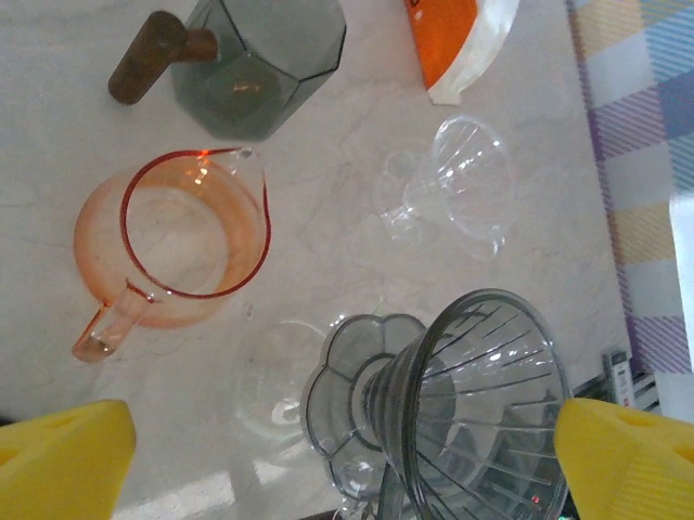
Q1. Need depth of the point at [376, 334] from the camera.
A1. 22.6 cm

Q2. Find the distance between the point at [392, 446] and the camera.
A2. 15.3 cm

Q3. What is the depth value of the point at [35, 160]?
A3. 24.6 cm

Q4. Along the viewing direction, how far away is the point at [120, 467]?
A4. 8.8 cm

